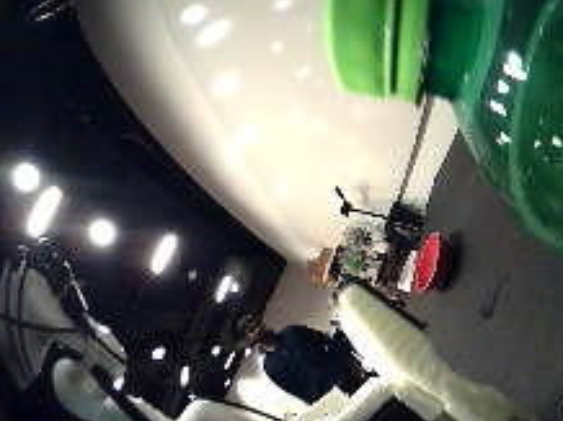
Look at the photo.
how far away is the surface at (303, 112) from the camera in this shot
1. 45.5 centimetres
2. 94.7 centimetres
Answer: 2. 94.7 centimetres
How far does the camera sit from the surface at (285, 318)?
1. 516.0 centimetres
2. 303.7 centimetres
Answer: 1. 516.0 centimetres
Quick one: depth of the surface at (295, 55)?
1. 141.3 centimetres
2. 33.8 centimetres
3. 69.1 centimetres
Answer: 3. 69.1 centimetres
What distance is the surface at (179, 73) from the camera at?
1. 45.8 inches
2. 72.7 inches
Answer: 1. 45.8 inches
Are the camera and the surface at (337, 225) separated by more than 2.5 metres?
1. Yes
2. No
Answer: 2. No
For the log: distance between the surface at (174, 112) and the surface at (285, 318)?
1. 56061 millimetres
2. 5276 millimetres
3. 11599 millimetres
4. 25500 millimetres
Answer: 2. 5276 millimetres
